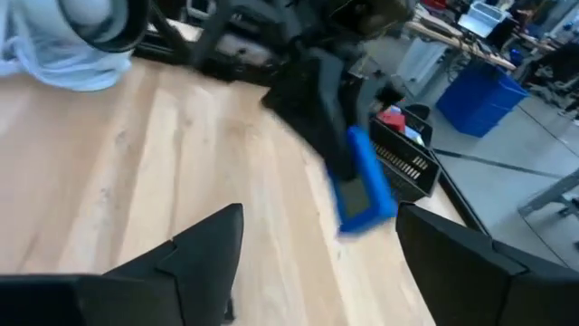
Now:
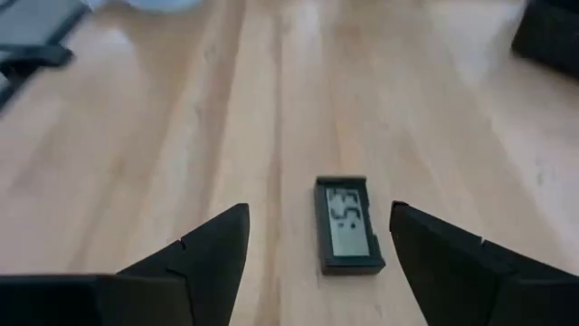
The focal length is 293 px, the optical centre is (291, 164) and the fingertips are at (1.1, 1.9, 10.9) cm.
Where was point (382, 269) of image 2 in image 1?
[233, 321]
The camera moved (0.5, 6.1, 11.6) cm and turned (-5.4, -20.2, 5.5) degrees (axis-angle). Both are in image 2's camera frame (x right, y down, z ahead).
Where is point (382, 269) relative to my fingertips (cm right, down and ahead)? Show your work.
In image 1: (233, 321)
Lens distortion: small
Without the rotation = (233, 321) rotated by (5.4, 20.2, -5.5) degrees = (351, 287)
Disparity in x = 351 − 382 = -31 px
Pixels from centre = 351 − 291 = 60 px
Depth = (focal length × move right − pixels from centre × move ahead) / disparity = (293 × 0.5 − 60 × 11.6) / (-31) = (146.5 − 696) / (-31) = -549.5 / (-31) = 17.7 cm
Right of the camera = (x − centre x) × depth / focal length = (382 − 291) × 17.7 / 293 = 5.5 cm
Down from the camera = (y − centre y) × depth / focal length = (269 − 164) × 17.7 / 293 = 6.3 cm
Offset = (right, down, depth) − fingertips = (5.5, 6.3, 17.7) − (1.1, 1.9, 10.9) = (4.4, 4.4, 6.8) cm
Between the fingers? no
